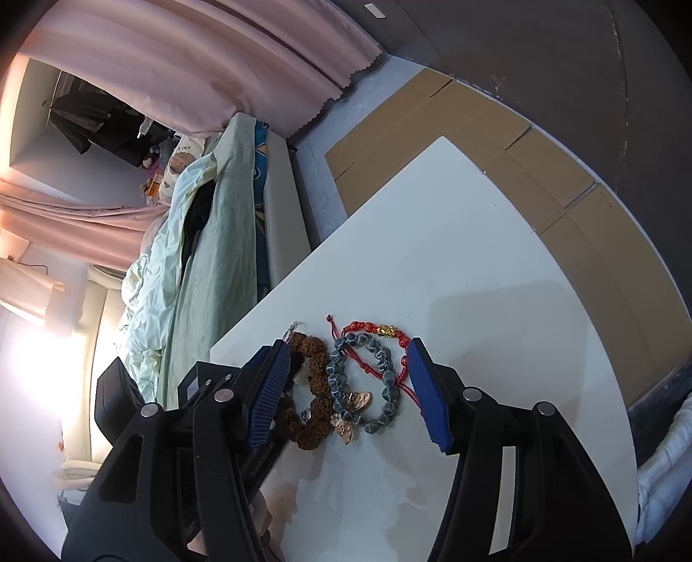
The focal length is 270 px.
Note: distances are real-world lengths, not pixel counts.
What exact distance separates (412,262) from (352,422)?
12.3cm

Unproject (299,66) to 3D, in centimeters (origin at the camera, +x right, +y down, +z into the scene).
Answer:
(-24.5, -110.7, 106.0)

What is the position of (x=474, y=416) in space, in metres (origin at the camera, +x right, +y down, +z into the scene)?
(0.040, 0.043, 0.068)

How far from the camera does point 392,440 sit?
0.499ft

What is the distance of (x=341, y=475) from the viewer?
0.167m

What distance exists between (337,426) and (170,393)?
0.644 meters

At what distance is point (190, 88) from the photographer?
3.203ft

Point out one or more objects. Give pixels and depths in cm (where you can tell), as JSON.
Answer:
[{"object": "blue-grey bead bracelet", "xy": [366, 381]}, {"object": "white table", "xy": [498, 268], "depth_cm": 13.8}]

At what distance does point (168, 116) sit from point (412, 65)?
1.298m

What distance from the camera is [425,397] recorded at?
0.300ft

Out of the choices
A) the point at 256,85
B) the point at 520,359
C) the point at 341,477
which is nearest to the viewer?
the point at 520,359

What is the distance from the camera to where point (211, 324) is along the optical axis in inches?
18.19

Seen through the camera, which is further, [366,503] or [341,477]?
[341,477]

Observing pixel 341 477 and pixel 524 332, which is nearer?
pixel 524 332

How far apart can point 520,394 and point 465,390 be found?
0.207 feet

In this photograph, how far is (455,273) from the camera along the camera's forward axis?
15.8 centimetres

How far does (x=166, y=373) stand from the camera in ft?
2.014

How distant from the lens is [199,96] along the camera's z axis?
1.034m
